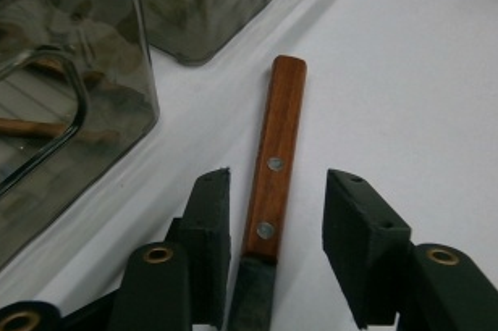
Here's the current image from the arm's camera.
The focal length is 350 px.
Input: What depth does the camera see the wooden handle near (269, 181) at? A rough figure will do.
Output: 13 centimetres
